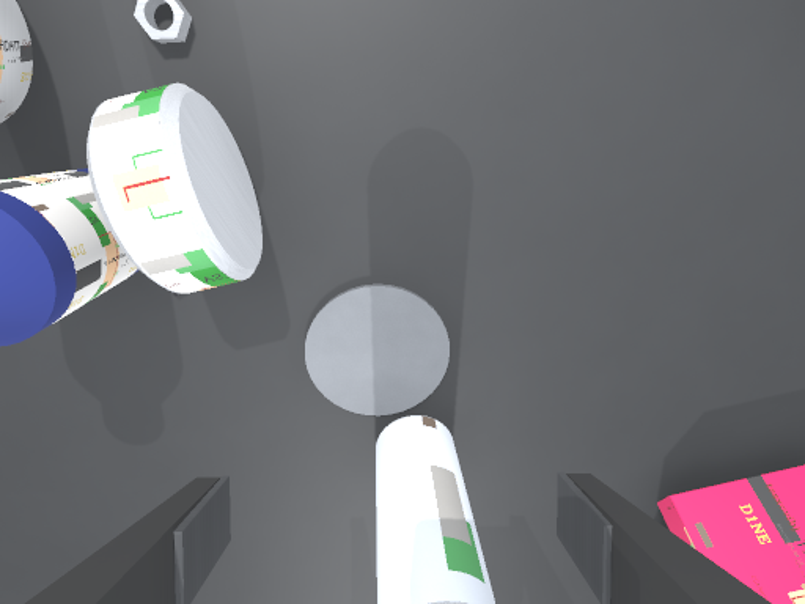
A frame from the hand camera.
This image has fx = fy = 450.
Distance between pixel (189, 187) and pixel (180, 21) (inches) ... 3.9
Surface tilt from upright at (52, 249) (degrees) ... 1
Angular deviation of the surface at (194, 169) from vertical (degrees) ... 1
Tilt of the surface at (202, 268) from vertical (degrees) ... 50
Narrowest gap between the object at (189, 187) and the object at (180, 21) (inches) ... 1.2
